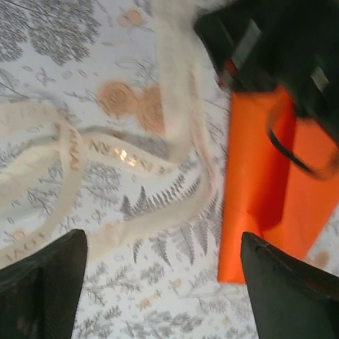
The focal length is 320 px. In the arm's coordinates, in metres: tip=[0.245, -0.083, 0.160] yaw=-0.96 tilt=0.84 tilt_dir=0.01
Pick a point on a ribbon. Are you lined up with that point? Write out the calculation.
Ribbon: at (66, 156)
Going straight down, the gripper lands at: (72, 189)
Error right in the image ≈ -0.004 m
Error up in the image ≈ 0.028 m
Image right, in the arm's axes = (cos(yaw), sin(yaw)) = (cos(-0.96), sin(-0.96)) = (0.574, -0.819)
Image up, in the arm's axes = (-sin(yaw), cos(yaw)) = (0.819, 0.574)
Move = error right × image right + error up × image up = -0.004 × (0.574, -0.819) + 0.028 × (0.819, 0.574) = (0.021, 0.019) m
New position = tip + move = (0.245, -0.083) + (0.021, 0.019) = (0.266, -0.064) m
Distance to move = √(0.021² + 0.019²) = 0.028 m
Lined up (within 0.02 m)? 0.028 ≥ 0.02, so no
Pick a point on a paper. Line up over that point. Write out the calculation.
Paper: at (261, 180)
Going straight down, the gripper lands at: (72, 189)
Error right in the image ≈ 0.191 m
Error up in the image ≈ -0.004 m
Image right, in the arm's axes = (cos(yaw), sin(yaw)) = (cos(-0.96), sin(-0.96)) = (0.574, -0.819)
Image up, in the arm's axes = (-sin(yaw), cos(yaw)) = (0.819, 0.574)
Move = error right × image right + error up × image up = 0.191 × (0.574, -0.819) + (-0.004) × (0.819, 0.574) = (0.106, -0.159) m
New position = tip + move = (0.245, -0.083) + (0.106, -0.159) = (0.351, -0.242) m
Distance to move = √(0.106² + (-0.159)²) = 0.191 m
Lined up before moving (within 0.02 m)? 0.191 ≥ 0.02, so no
